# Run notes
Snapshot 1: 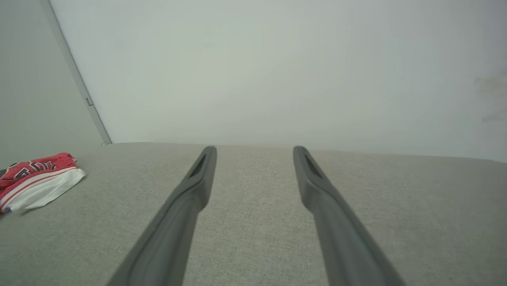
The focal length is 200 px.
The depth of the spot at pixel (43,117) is six hundred eighty-nine millimetres.
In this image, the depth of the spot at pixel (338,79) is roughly five hundred twenty millimetres.
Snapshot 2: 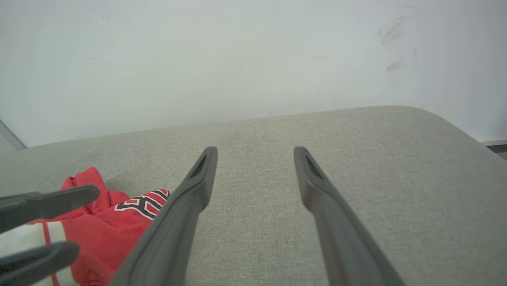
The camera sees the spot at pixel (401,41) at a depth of four hundred eighty-three millimetres.
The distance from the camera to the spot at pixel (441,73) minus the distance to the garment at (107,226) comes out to three hundred forty-six millimetres.
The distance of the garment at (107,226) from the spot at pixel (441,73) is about eight hundred millimetres.
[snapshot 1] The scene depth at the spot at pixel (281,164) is three hundred seventy-four millimetres.
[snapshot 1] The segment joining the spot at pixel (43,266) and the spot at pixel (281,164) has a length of three hundred seventy-three millimetres.
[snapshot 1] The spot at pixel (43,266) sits two hundred twenty-six millimetres from the camera.
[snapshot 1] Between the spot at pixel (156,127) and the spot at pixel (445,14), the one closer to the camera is the spot at pixel (445,14).
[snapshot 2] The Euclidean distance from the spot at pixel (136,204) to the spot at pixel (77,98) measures six hundred forty millimetres.
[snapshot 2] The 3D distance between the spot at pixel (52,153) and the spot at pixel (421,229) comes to six hundred eighty millimetres.
